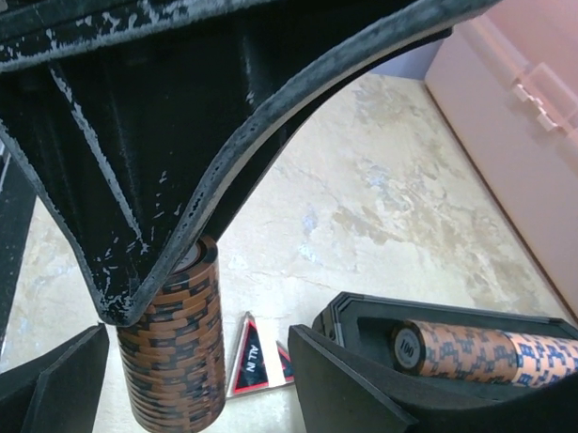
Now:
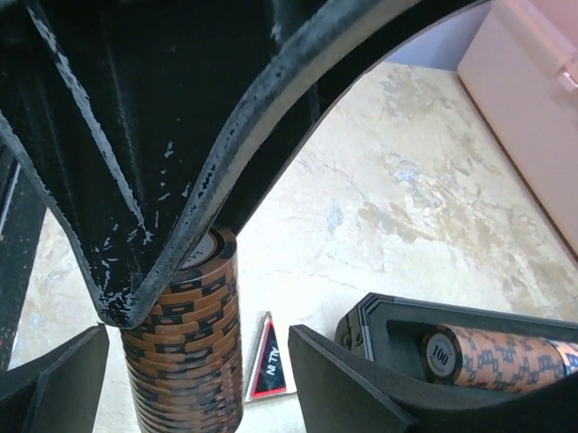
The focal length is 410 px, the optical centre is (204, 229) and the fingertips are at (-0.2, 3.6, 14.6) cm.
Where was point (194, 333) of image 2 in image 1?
[183, 328]
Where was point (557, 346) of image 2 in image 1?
[511, 337]
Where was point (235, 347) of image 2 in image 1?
[218, 341]
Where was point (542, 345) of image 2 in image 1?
[498, 336]
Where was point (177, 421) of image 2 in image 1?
[168, 407]
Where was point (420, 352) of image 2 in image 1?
[389, 346]
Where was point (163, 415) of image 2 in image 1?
[155, 402]
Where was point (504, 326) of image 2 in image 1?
[465, 320]
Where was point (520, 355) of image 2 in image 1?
[477, 346]
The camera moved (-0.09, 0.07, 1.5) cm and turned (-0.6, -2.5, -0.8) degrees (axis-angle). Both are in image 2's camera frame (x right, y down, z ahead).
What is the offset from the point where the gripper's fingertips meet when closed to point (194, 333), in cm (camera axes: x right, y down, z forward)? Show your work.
Same point in image 1: (183, 328)
Lens distortion: small
Without the rotation = (183, 328) rotated by (0.6, 2.5, 0.8) degrees = (200, 323)
Parallax in y = 323 - 333 = -10 px
Pixels from centre = 323 - 229 = 94 px
Depth = (focal length · move down - pixels from centre · move ahead) / parallax = (410 · 0.07 - 94 · 1.5) / (-10) = (28.7 - 141) / (-10) = -112.3 / (-10) = 11.2 cm
Right of the camera = (x - centre x) · depth / focal length = (194 - 204) · 11.2 / 410 = -0.3 cm
Down from the camera = (y - centre y) · depth / focal length = (333 - 229) · 11.2 / 410 = 2.8 cm
Offset = (right, down, depth) - fingertips = (-0.3, 2.8, 11.2) - (-0.2, 3.6, 14.6) = (-0.1, -0.8, -3.4) cm
If I closed now, would that point be between the fingertips? no
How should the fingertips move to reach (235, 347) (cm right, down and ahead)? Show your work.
Same point in image 1: (218, 341)
Lens distortion: small
Without the rotation = (218, 341) rotated by (0.6, 2.5, 0.8) degrees = (234, 337)
Parallax in y = 337 - 347 = -10 px
Pixels from centre = 337 - 229 = 108 px
Depth = (focal length · move down - pixels from centre · move ahead) / parallax = (410 · 0.07 - 108 · 1.5) / (-10) = (28.7 - 162) / (-10) = -133.3 / (-10) = 13.3 cm
Right of the camera = (x - centre x) · depth / focal length = (235 - 204) · 13.3 / 410 = 1.0 cm
Down from the camera = (y - centre y) · depth / focal length = (347 - 229) · 13.3 / 410 = 3.8 cm
Offset = (right, down, depth) - fingertips = (1.0, 3.8, 13.3) - (-0.2, 3.6, 14.6) = (1.2, 0.2, -1.3) cm
If I closed now, would that point be between the fingertips? yes
